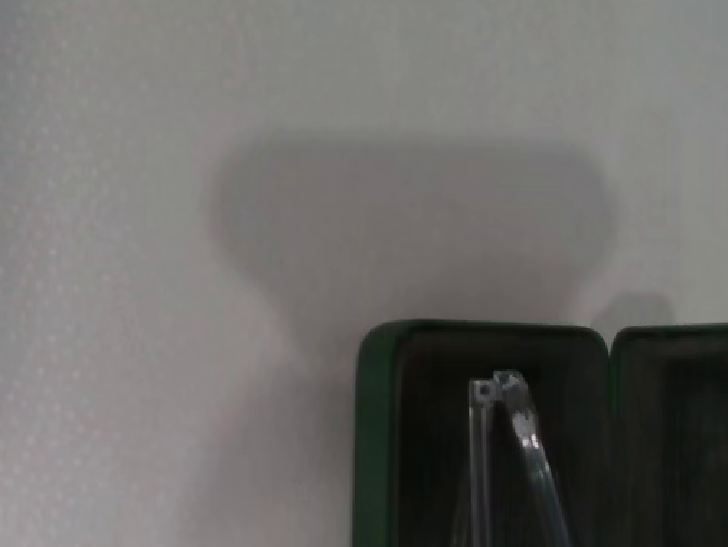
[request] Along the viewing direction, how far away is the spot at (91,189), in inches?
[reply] Maybe 7.0 inches.
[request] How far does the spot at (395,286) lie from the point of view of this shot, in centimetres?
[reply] Approximately 20.1 centimetres.
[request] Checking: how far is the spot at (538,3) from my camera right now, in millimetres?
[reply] I'd estimate 221 millimetres.
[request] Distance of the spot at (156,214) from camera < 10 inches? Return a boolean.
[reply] true
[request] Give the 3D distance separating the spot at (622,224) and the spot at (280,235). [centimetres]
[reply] It's about 9.4 centimetres.
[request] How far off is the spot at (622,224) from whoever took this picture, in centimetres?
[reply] About 22.8 centimetres from the camera.
